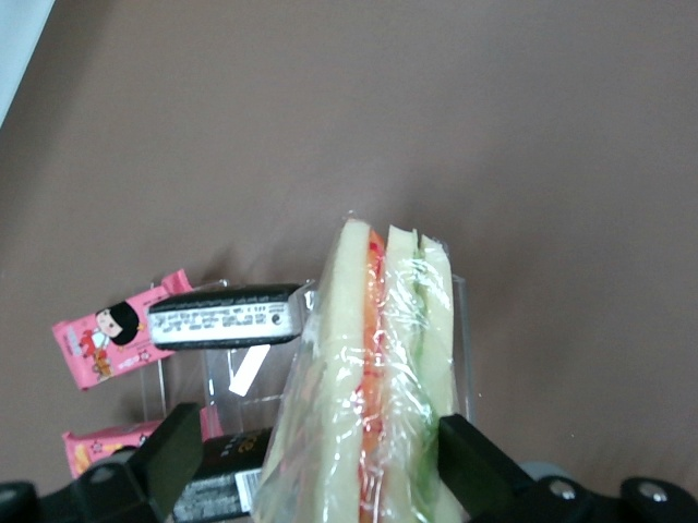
The camera is separated from the surface at (297, 140) by 35 centimeters.
The image puts the surface at (420, 114) at a depth of 34 centimeters.
In camera coordinates, the surface at (260, 439) has a depth of 24 centimeters.
In camera coordinates, the surface at (218, 224) has a depth of 36 centimeters.
In the real scene, the surface at (420, 114) and the surface at (260, 439) are separated by 26 centimeters, point to point.
